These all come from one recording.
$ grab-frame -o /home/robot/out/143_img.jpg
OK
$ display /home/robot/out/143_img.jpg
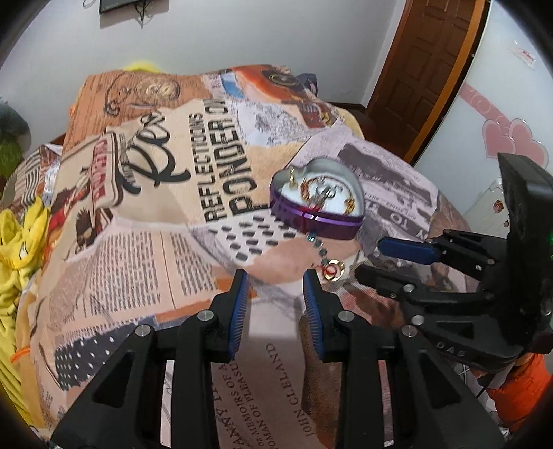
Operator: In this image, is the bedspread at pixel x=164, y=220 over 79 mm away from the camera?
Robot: Yes.
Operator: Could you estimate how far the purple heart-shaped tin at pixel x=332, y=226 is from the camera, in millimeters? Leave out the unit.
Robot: 196
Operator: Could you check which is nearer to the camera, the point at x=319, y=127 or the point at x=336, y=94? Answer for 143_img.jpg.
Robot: point at x=319, y=127
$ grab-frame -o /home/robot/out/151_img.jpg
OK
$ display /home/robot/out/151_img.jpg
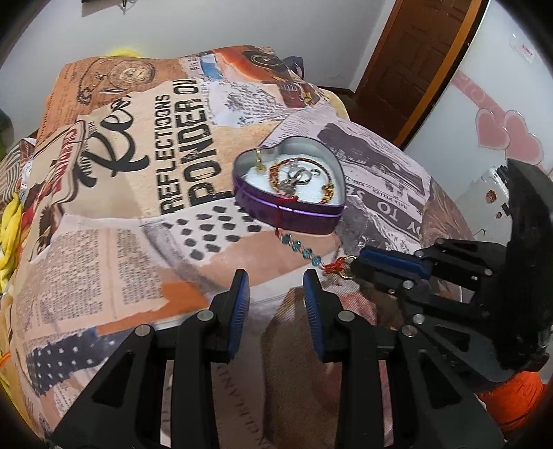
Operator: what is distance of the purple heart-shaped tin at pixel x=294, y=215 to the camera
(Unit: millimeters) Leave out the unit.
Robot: 164
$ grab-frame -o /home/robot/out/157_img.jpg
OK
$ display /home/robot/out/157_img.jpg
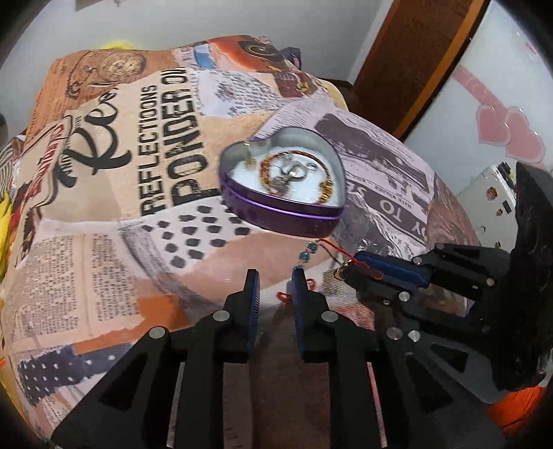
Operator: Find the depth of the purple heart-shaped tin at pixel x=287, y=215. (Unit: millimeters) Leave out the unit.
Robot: 142
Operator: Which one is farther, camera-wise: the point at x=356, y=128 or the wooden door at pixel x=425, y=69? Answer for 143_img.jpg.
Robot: wooden door at pixel x=425, y=69
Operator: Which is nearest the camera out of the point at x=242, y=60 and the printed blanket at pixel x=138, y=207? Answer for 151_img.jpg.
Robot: printed blanket at pixel x=138, y=207
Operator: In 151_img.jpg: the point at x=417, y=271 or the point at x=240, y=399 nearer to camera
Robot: point at x=240, y=399
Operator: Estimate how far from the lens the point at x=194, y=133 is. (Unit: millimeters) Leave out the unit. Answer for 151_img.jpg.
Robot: 230
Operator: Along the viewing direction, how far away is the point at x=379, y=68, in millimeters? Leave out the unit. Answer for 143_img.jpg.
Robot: 1511
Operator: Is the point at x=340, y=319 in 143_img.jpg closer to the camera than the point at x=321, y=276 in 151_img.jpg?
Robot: Yes.
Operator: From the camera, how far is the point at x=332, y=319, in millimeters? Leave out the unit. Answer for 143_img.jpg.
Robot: 79
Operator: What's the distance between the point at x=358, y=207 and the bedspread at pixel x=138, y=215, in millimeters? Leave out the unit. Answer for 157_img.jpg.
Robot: 188
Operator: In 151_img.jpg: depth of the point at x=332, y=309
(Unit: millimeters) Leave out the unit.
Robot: 86
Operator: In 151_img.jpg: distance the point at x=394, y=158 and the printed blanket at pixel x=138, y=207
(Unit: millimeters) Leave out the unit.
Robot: 336
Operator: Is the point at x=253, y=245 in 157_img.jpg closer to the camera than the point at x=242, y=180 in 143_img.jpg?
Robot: Yes.
